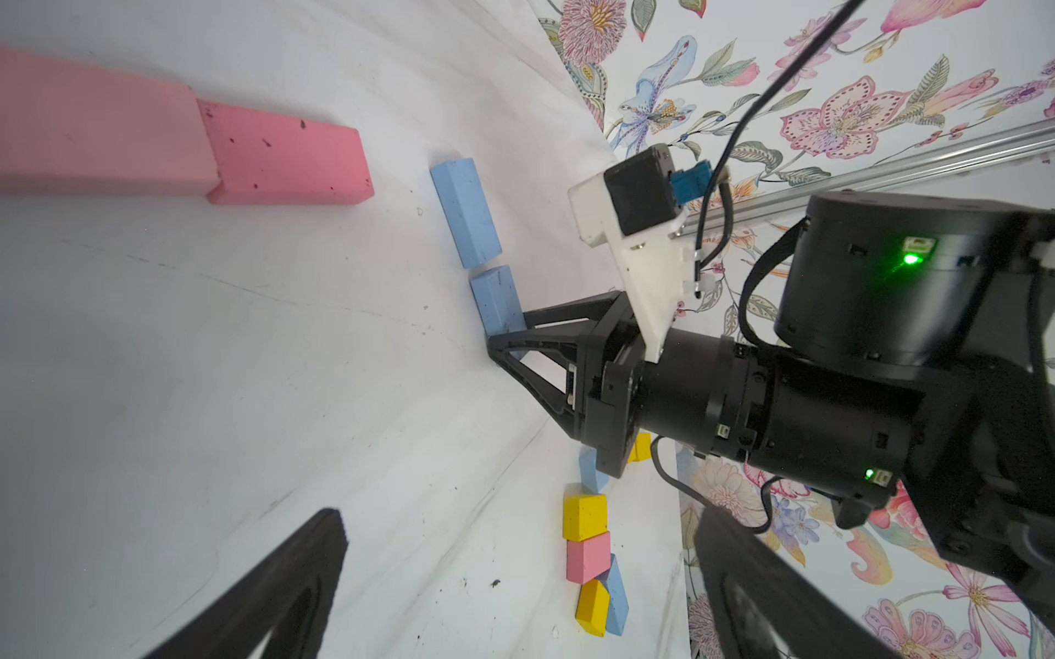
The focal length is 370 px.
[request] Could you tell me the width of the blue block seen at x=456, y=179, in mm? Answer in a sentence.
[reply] The blue block seen at x=456, y=179 measures 28 mm across.
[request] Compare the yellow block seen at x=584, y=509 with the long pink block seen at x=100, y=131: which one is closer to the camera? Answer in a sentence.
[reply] In the comparison between the yellow block seen at x=584, y=509 and the long pink block seen at x=100, y=131, the closer to the camera is the long pink block.
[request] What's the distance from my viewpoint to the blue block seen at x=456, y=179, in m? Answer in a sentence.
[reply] Seen from the camera, the blue block seen at x=456, y=179 lies at a depth of 0.223 m.
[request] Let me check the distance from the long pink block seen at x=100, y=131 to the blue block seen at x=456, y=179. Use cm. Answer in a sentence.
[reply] The blue block seen at x=456, y=179 lies at a distance from the long pink block seen at x=100, y=131 of about 14.7 cm.
